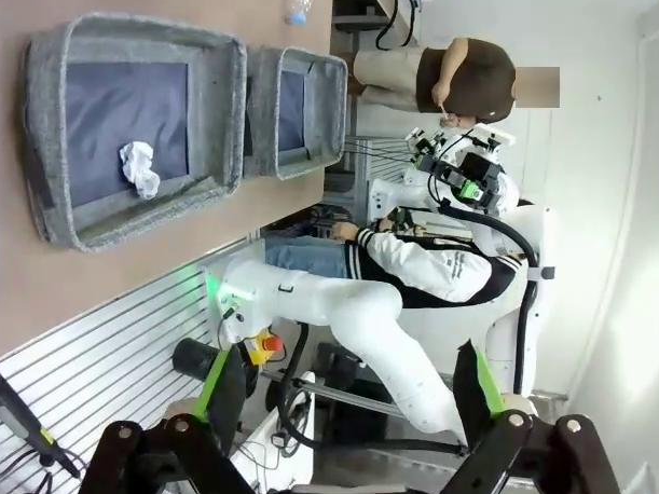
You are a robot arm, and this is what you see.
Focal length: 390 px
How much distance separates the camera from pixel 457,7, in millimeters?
It's roughly 2735 mm from the lens.
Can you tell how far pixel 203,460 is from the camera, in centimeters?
It's about 8 cm away.
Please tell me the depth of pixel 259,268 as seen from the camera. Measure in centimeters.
Close to 89 cm.
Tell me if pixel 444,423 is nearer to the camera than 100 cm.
Yes
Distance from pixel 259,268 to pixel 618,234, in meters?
Around 3.33 m.
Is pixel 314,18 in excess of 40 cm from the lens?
Yes
